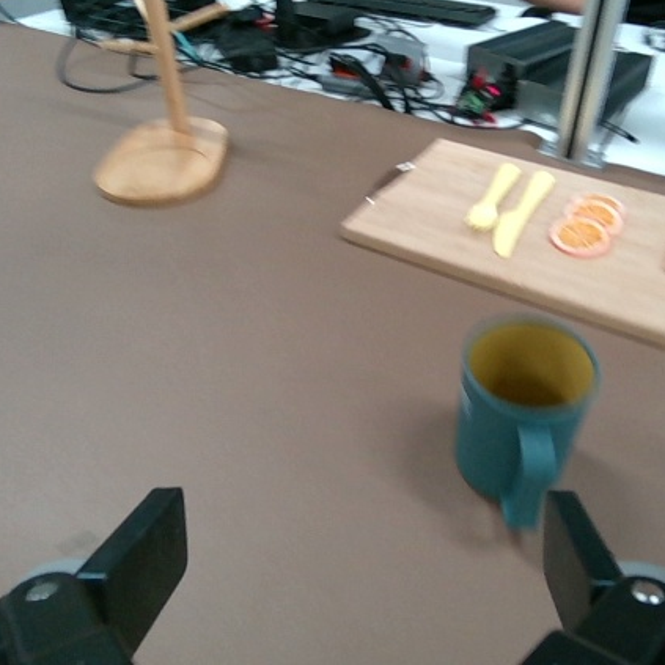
Question: Please say if the cup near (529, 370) is on the left or right of the tool.
Answer: Right.

Question: Would the hand remain short of the cup following a 0.3 m forward move along its axis?
Answer: No.

